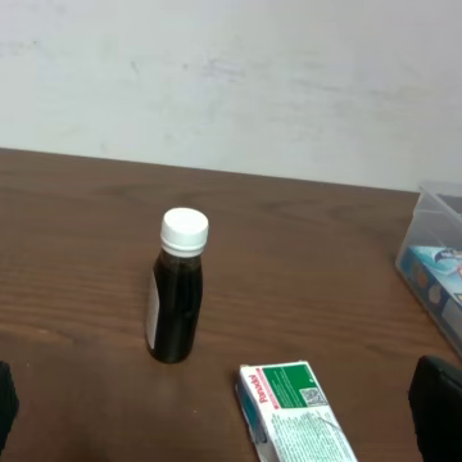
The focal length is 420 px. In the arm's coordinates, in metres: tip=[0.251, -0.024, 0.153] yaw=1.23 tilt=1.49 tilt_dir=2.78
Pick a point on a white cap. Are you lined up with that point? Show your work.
White cap: pixel (184, 231)
Where the gripper would land if lowered vertically: below the image
Offset right in the image ≈ -0.001 m
Offset up in the image ≈ 0.157 m
Image right, in the arm's axes = (cos(yaw), sin(yaw)) = (cos(1.23), sin(1.23)) = (0.334, 0.942)
Image up, in the arm's axes = (-sin(yaw), cos(yaw)) = (-0.942, 0.334)
Move = offset right × image right + offset up × image up = -0.001 × (0.334, 0.942) + 0.157 × (-0.942, 0.334) = (-0.148, 0.051) m
Goal = tip + move = (0.251, -0.024) + (-0.148, 0.051) = (0.103, 0.027) m
Length of the move = √((-0.148)² + 0.051²) = 0.157 m
Lined up (within 0.02 m)? 0.157 ≥ 0.02, so no
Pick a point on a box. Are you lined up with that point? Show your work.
Box: pixel (295, 430)
Where the gripper would land if lowered vertically: below the image
Offset right in the image ≈ 0.079 m
Offset up in the image ≈ 0.083 m
Image right, in the arm's axes = (cos(yaw), sin(yaw)) = (cos(1.23), sin(1.23)) = (0.334, 0.942)
Image up, in the arm's axes = (-sin(yaw), cos(yaw)) = (-0.942, 0.334)
Move = offset right × image right + offset up × image up = 0.079 × (0.334, 0.942) + 0.083 × (-0.942, 0.334) = (-0.052, 0.102) m
Goal = tip + move = (0.251, -0.024) + (-0.052, 0.102) = (0.199, 0.078) m
Length of the move = √((-0.052)² + 0.102²) = 0.114 m
Lined up (within 0.02 m)? 0.114 ≥ 0.02, so no
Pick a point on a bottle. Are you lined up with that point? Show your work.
Bottle: pixel (176, 289)
Where the gripper would land if lowered vertically: below the image
Offset right in the image ≈ 0.000 m
Offset up in the image ≈ 0.153 m
Image right, in the arm's axes = (cos(yaw), sin(yaw)) = (cos(1.23), sin(1.23)) = (0.334, 0.942)
Image up, in the arm's axes = (-sin(yaw), cos(yaw)) = (-0.942, 0.334)
Move = offset right × image right + offset up × image up = 0.000 × (0.334, 0.942) + 0.153 × (-0.942, 0.334) = (-0.144, 0.051) m
Goal = tip + move = (0.251, -0.024) + (-0.144, 0.051) = (0.107, 0.027) m
Length of the move = √((-0.144)² + 0.051²) = 0.153 m
Lined up (within 0.02 m)? 0.153 ≥ 0.02, so no
